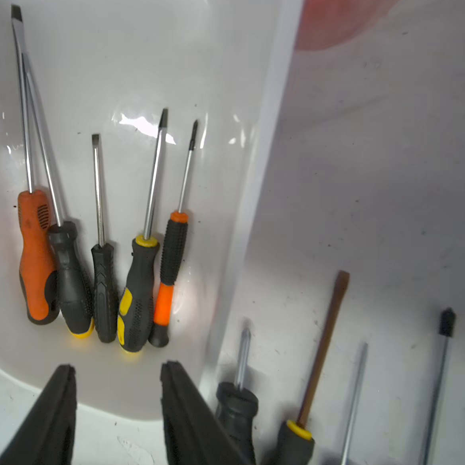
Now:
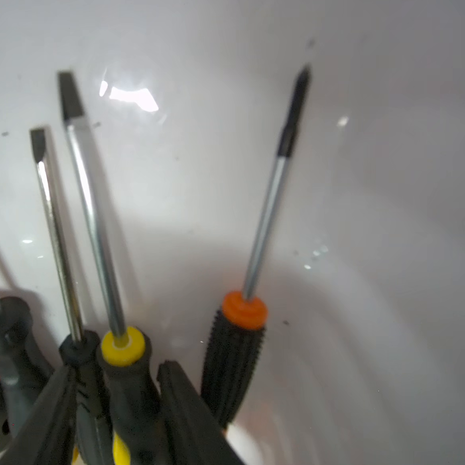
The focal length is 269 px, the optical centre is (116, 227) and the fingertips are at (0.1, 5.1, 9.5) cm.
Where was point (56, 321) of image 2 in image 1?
[88, 237]
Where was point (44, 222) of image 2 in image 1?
[89, 179]
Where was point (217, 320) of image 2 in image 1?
[169, 223]
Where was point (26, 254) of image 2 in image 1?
[78, 196]
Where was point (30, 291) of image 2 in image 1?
[76, 219]
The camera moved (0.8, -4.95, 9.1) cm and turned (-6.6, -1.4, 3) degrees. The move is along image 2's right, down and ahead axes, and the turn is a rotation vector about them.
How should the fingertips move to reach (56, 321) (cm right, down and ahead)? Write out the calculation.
In image 1: (88, 237)
Lens distortion: small
Without the rotation = (88, 237) rotated by (6.6, 1.4, -3) degrees = (94, 207)
Shift in y = 207 - 321 = -114 px
Pixels from centre = 207 - 227 = -20 px
Depth = (focal length * move down - pixels from centre * move ahead) / shift = (269 * (-4.95) - (-20) * 9.1) / (-114) = (-1331.55 - (-182)) / (-114) = -1149.55 / (-114) = 10.1 cm
Right of the camera ≈ -2.3 cm
Down from the camera ≈ 3.3 cm
From the fingertips = (right, down, depth) - fingertips = (-2.3, 3.3, 10.1) - (0.1, 5.1, 9.5) = (-2.4, -1.8, 0.6) cm
Between the fingers? maybe
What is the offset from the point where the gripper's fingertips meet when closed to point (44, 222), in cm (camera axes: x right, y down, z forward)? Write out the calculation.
In image 1: (89, 179)
Lens distortion: small
Without the rotation = (89, 179) rotated by (6.6, 1.4, -3) degrees = (92, 148)
Shift in y = 148 - 222 = -74 px
Pixels from centre = 148 - 227 = -79 px
Depth = (focal length * move down - pixels from centre * move ahead) / shift = (269 * (-4.95) - (-79) * 9.1) / (-74) = (-1331.55 - (-718.9)) / (-74) = -612.65 / (-74) = 8.3 cm
Right of the camera = (x - centre x) * depth / focal length = (44 - 116) * 8.3 / 269 = -2.2 cm
Down from the camera = (y - centre y) * depth / focal length = (222 - 227) * 8.3 / 269 = -0.2 cm
From the fingertips = (right, down, depth) - fingertips = (-2.2, -0.2, 8.3) - (0.1, 5.1, 9.5) = (-2.3, -5.3, -1.2) cm
Between the fingers? no
